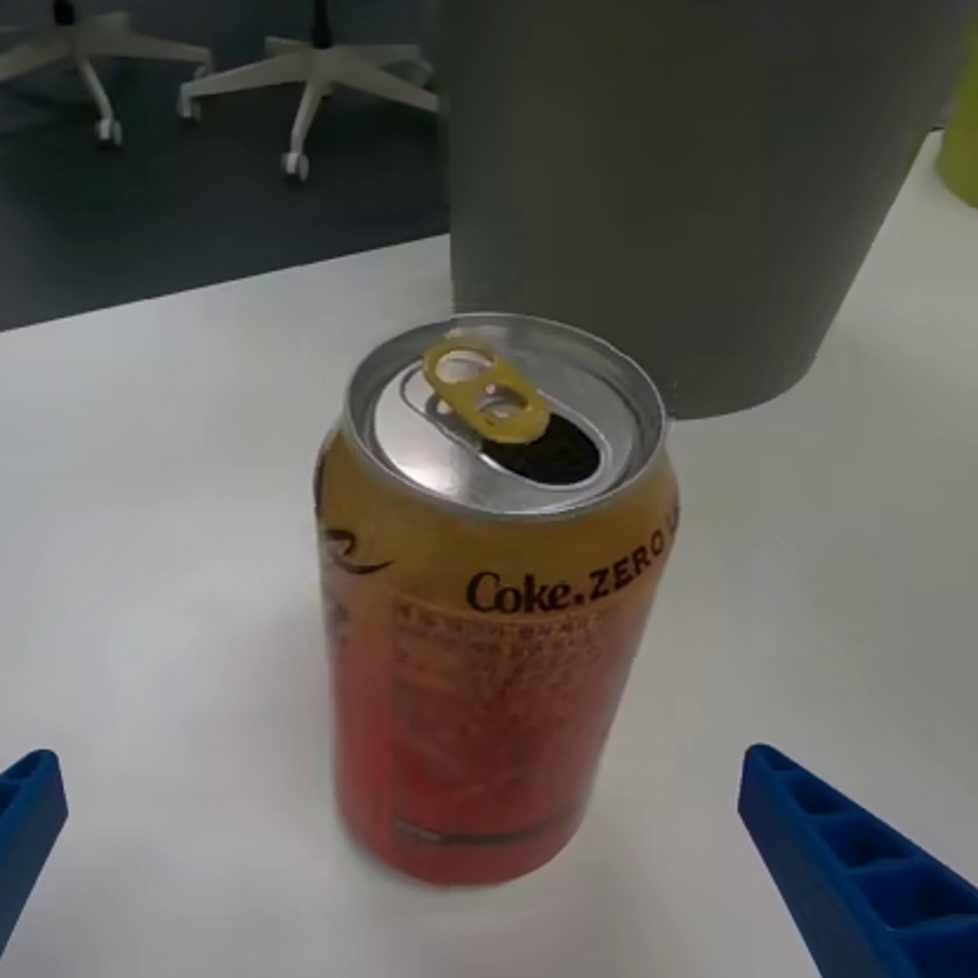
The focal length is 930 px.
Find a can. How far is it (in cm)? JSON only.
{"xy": [496, 545], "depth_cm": 14.0}
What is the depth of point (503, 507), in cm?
14.2
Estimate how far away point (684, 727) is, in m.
0.26
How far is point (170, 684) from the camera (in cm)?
26.3
